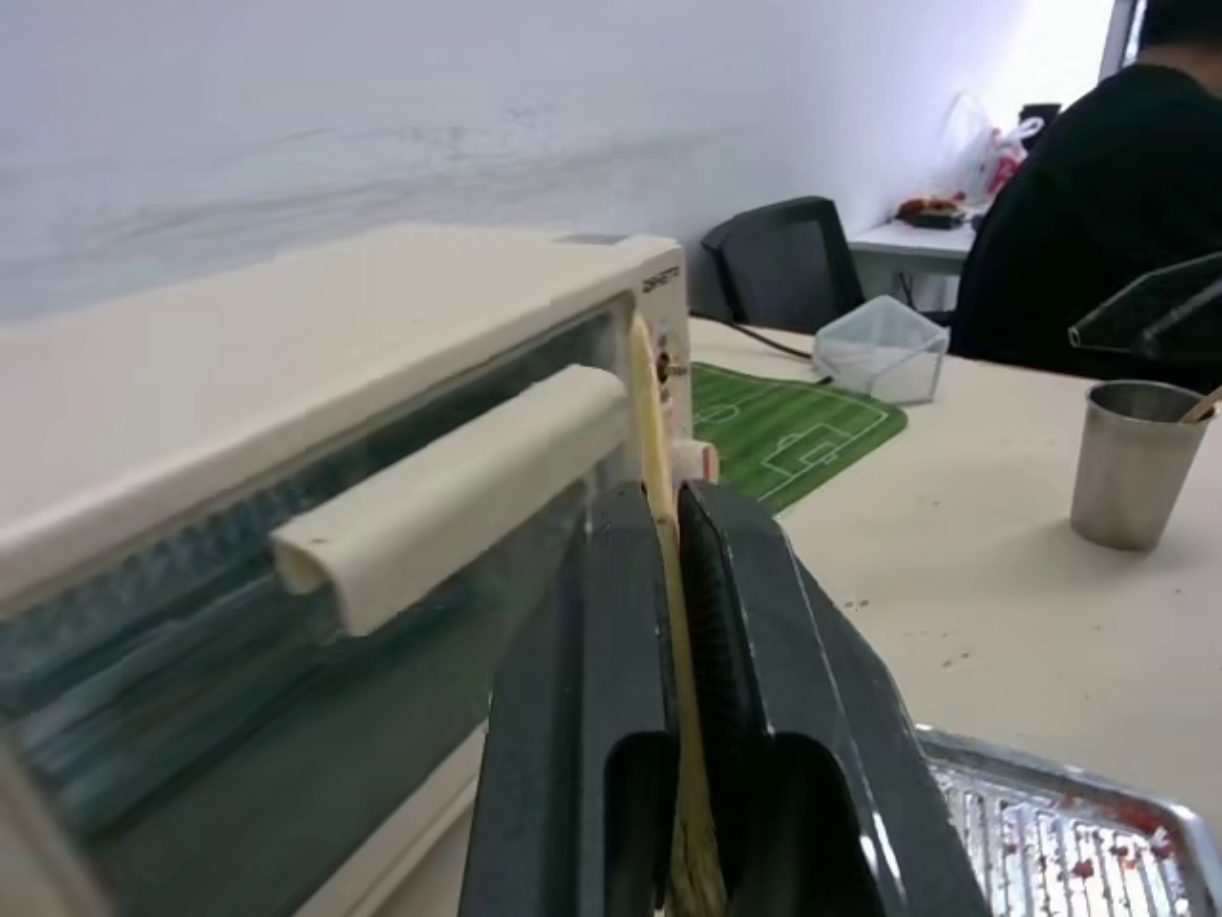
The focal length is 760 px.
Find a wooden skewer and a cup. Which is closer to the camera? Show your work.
Wooden skewer: at (655, 470), depth ≈ 10.2 cm
Cup: at (1137, 467), depth ≈ 40.2 cm
Comparison: 10.2 < 40.2
Closer to the camera: wooden skewer
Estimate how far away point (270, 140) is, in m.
0.60
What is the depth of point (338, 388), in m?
0.20
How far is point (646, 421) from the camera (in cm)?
12.4
